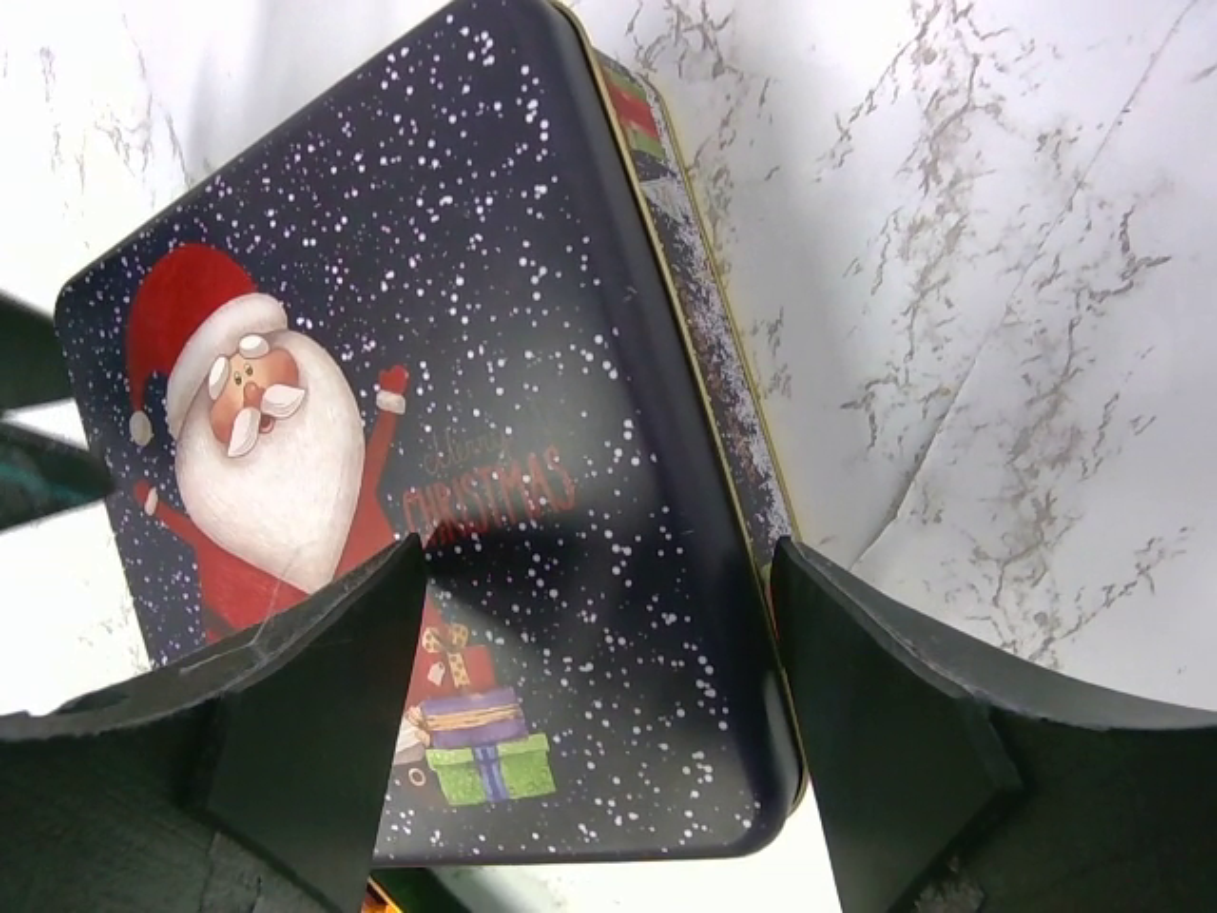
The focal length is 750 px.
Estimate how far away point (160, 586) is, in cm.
19.5
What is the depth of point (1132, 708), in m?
0.069
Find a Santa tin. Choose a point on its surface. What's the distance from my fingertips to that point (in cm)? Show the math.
Where the fingertips would meet: at (595, 562), depth ≈ 14.9 cm
Santa tin: at (438, 318), depth ≈ 14.4 cm
Ahead = object depth − fingertip depth = 14.4 − 14.9 = -0.5 cm
Right of the fingertips ≈ -3.0 cm
Down from the fingertips ≈ -4.8 cm
Distance = √(ahead² + right² + down²) = √((-0.5)² + (-3.0)² + (-4.8)²) = 5.7 cm
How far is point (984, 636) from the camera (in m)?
0.160
